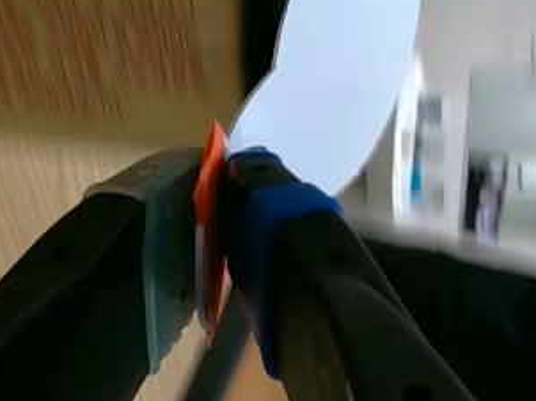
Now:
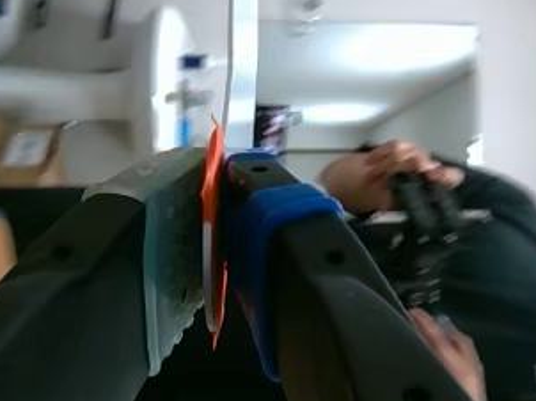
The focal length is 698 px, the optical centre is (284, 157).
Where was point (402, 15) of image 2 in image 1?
out of view
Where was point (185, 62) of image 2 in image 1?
[424, 111]
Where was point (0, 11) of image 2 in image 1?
hidden
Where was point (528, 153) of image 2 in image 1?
out of view
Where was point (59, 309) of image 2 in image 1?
on the gripper
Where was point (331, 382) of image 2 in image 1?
on the gripper
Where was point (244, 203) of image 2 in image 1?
on the gripper
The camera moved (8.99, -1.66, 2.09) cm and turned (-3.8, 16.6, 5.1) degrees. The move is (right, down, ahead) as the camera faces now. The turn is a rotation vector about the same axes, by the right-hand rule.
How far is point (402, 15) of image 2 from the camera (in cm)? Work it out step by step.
Same point in image 1: out of view, so can't triangulate
Estimated depth ≈ 258.4 cm
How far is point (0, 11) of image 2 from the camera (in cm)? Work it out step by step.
Same point in image 1: hidden, so can't triangulate
Estimated depth ≈ 226.0 cm
